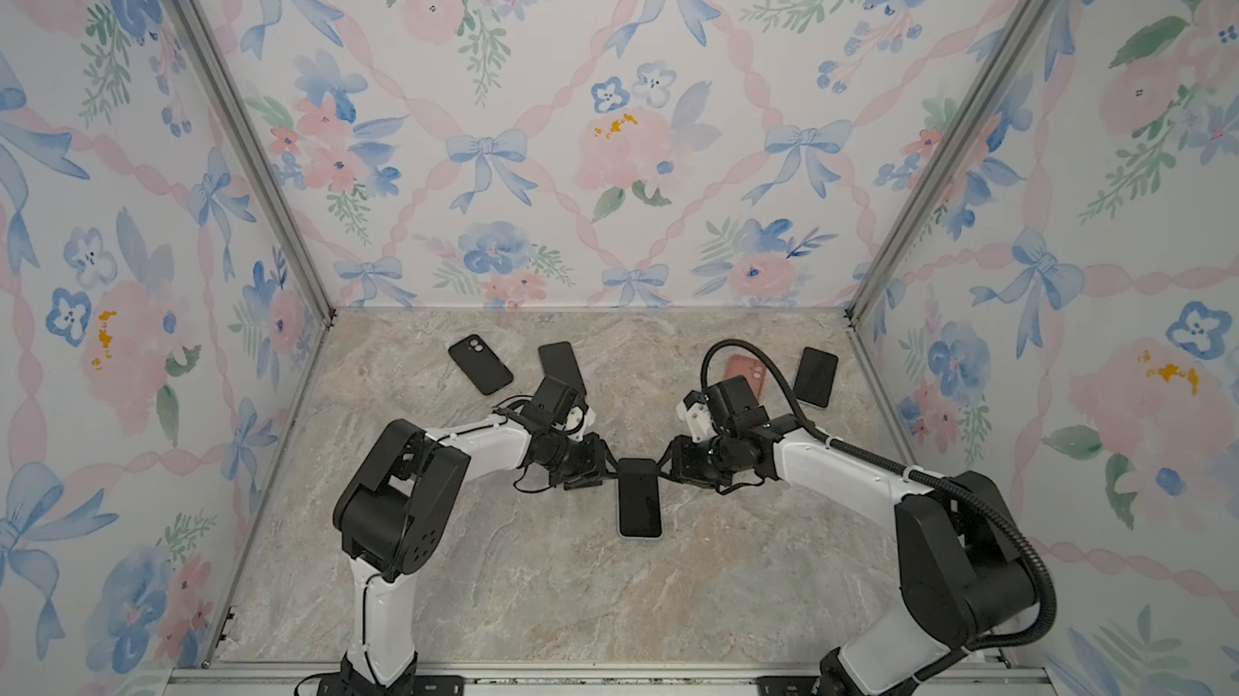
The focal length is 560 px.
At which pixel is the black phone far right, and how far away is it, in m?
(813, 380), 1.115 m
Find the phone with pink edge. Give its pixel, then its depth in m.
(552, 356), 1.156 m
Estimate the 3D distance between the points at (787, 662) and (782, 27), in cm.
93.9
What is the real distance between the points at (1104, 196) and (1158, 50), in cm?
16.2
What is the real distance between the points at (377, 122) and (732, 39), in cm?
58.7
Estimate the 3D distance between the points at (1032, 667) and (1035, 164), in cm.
73.0
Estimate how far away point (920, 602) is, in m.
0.49
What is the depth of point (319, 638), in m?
0.81
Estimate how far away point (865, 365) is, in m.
1.18
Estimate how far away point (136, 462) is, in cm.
69.8
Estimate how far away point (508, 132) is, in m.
0.96
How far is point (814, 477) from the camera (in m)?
0.61
